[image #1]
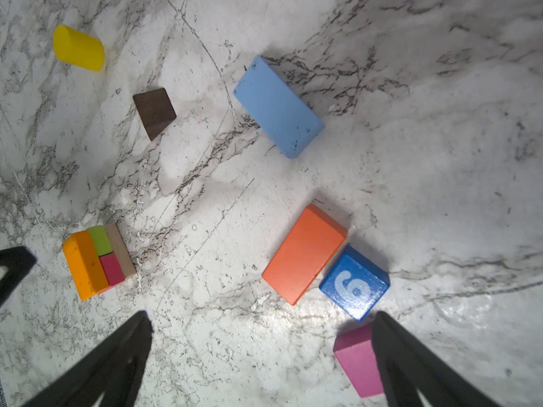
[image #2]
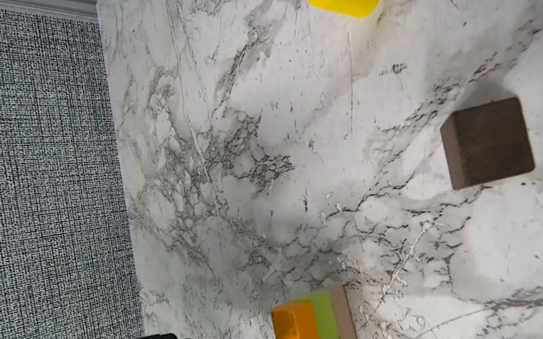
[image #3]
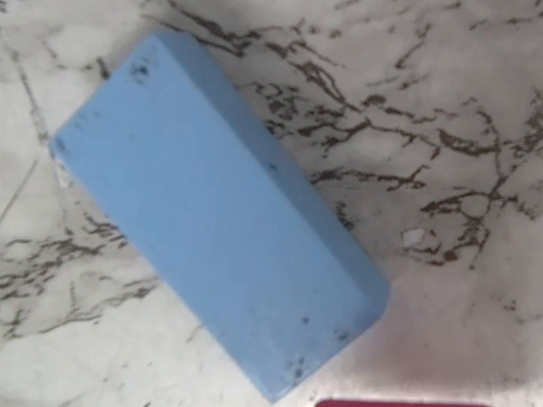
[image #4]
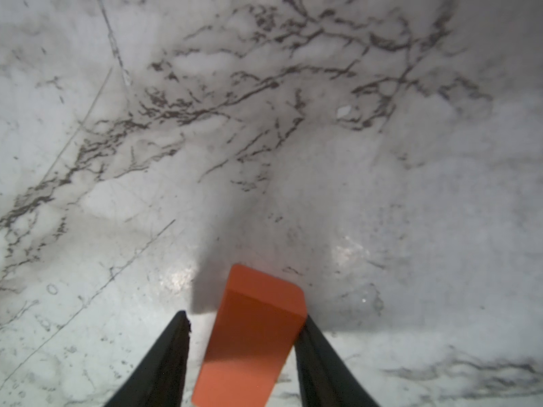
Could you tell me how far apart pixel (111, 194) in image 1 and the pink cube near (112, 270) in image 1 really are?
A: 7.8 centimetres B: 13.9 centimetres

A

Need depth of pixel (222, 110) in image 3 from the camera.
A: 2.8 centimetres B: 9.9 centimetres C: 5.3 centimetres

B

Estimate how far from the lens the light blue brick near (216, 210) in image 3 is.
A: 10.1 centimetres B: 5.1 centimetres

A

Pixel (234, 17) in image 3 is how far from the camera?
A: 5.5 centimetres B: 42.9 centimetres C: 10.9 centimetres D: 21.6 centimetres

C

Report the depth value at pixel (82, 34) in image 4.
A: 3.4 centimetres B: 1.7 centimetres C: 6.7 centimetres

C

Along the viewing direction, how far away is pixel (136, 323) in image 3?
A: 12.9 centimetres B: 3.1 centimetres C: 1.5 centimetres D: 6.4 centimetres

A

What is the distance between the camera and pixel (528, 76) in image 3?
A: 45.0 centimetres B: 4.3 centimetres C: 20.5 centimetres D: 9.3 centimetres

D

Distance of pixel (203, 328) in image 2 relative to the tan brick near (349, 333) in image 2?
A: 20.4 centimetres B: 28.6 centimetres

B

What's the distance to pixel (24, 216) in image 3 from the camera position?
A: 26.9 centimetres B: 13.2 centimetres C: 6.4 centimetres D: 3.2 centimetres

B

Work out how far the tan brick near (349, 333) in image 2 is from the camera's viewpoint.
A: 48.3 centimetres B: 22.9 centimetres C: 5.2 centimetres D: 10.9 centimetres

B

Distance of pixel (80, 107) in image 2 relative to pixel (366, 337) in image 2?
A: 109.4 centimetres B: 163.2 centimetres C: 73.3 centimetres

C

